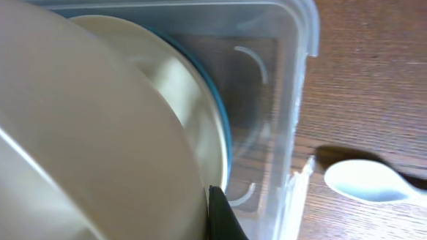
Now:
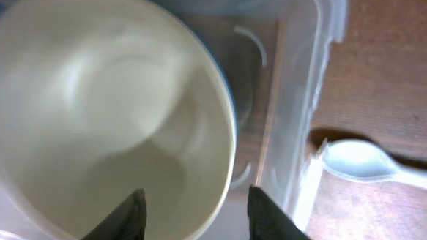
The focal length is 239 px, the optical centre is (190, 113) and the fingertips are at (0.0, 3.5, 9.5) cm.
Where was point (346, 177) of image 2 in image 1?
[357, 199]
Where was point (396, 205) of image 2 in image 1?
[415, 229]
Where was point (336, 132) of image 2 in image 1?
[343, 151]
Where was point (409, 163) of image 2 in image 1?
[424, 185]
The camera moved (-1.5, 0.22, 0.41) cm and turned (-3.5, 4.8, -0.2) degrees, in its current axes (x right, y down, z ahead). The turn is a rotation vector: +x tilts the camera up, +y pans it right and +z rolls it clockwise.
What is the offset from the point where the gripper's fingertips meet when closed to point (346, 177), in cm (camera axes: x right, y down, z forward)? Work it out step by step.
Match in image 1: (357, 199)
Lens distortion: small
Without the rotation = (357, 199) rotated by (3.5, -4.8, 0.2) degrees = (326, 179)
Shift in x = 326 - 346 = -20 px
Pixels from centre = 326 - 190 = 136 px
Depth = (focal length * move right - pixels from centre * move ahead) / shift = (239 * (-1.5) - 136 * 0.41) / (-20) = (-358.5 - 55.76) / (-20) = -414.26 / (-20) = 20.7 cm
Right of the camera ~ 13.7 cm
Down from the camera ~ 5.6 cm
Offset = (right, down, depth) - fingertips = (13.7, 5.6, 20.7) - (0.0, 3.5, 9.5) = (13.7, 2.1, 11.2) cm
Between the fingers? no
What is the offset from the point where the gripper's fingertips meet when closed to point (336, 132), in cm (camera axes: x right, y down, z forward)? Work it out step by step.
Match in image 1: (343, 151)
Lens distortion: small
Without the rotation = (343, 151) rotated by (3.5, -4.8, 0.2) degrees = (315, 135)
Shift in x = 315 - 336 = -21 px
Pixels from centre = 315 - 190 = 125 px
Depth = (focal length * move right - pixels from centre * move ahead) / shift = (239 * (-1.5) - 125 * 0.41) / (-21) = (-358.5 - 51.25) / (-21) = -409.75 / (-21) = 19.5 cm
Right of the camera ~ 12.1 cm
Down from the camera ~ 1.6 cm
Offset = (right, down, depth) - fingertips = (12.1, 1.6, 19.5) - (0.0, 3.5, 9.5) = (12.1, -1.9, 10.0) cm
Between the fingers? no
